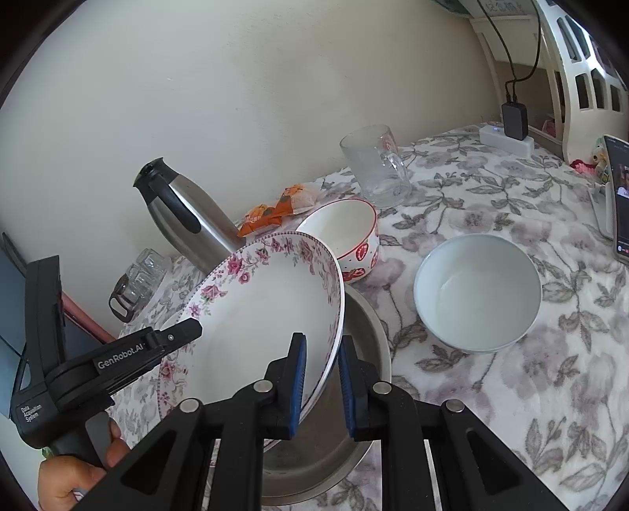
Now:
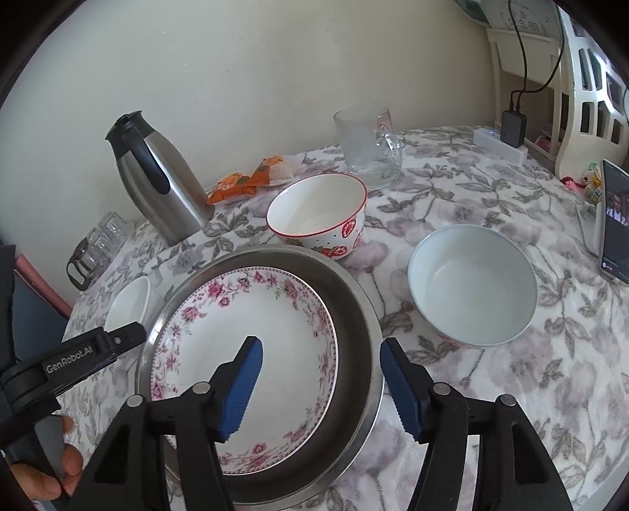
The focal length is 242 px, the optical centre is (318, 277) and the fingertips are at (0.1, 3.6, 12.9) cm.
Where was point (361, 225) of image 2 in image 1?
[376, 246]
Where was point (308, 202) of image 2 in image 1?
[325, 231]
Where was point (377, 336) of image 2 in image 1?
[384, 348]
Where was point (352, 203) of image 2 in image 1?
[363, 228]
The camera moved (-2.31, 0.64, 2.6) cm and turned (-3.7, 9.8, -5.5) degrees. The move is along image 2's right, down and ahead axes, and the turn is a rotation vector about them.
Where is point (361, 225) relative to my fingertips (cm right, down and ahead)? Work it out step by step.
Match in image 1: (376, 246)
Lens distortion: small
Without the rotation = (376, 246) rotated by (3.7, -9.8, 5.5) degrees = (337, 235)
Disparity in x = 337 − 361 = -24 px
Pixels from centre = 337 − 318 = 19 px
Depth = (focal length × move right − pixels from centre × move ahead) / disparity = (242 × (-2.31) − 19 × 2.6) / (-24) = (-559.02 − 49.4) / (-24) = -608.42 / (-24) = 25.4 cm
Right of the camera ≈ 4.6 cm
Down from the camera ≈ -5.6 cm
Offset = (right, down, depth) − fingertips = (4.6, -5.6, 25.4) − (0.1, 3.6, 12.9) = (4.5, -9.2, 12.5) cm
Is that point where the fingertips would close? no
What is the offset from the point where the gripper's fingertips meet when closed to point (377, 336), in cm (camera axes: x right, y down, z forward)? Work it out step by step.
Match in image 1: (384, 348)
Lens distortion: small
Without the rotation = (384, 348) rotated by (3.7, -9.8, 5.5) degrees = (334, 333)
Disparity in x = 334 − 377 = -43 px
Pixels from centre = 334 − 318 = 16 px
Depth = (focal length × move right − pixels from centre × move ahead) / disparity = (242 × (-2.31) − 16 × 2.6) / (-43) = (-559.02 − 41.6) / (-43) = -600.62 / (-43) = 14.0 cm
Right of the camera ≈ 3.5 cm
Down from the camera ≈ 3.6 cm
Offset = (right, down, depth) − fingertips = (3.5, 3.6, 14.0) − (0.1, 3.6, 12.9) = (3.4, 0.0, 1.1) cm
Is that point where the fingertips would close? maybe
